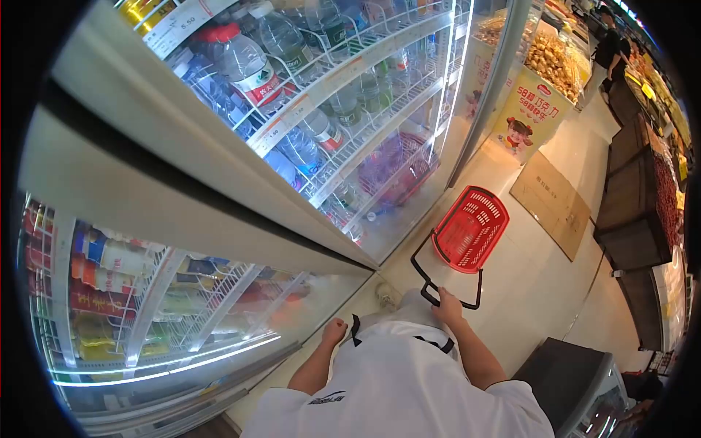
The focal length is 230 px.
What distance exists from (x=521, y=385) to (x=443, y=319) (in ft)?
1.141

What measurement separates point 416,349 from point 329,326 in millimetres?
410

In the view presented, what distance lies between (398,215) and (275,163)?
0.888 meters

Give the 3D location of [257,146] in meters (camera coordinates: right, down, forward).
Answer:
(-0.159, -0.120, 0.315)

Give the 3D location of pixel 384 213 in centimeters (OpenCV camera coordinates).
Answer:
(12.9, -4.7, 113.5)

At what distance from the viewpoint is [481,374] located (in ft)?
1.223

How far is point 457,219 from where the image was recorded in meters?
1.386

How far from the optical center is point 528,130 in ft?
3.802

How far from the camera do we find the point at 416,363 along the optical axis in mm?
322

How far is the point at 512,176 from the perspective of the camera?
1.426 metres

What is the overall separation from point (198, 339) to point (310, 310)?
620mm

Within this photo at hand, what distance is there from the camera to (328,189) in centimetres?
58.0

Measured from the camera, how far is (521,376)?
3.944ft

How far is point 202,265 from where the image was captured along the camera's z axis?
1.567 ft

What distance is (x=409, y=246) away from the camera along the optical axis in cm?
146.9

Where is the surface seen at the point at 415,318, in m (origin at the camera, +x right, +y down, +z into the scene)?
(0.180, 0.305, 0.657)

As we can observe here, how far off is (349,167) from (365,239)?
59.0cm
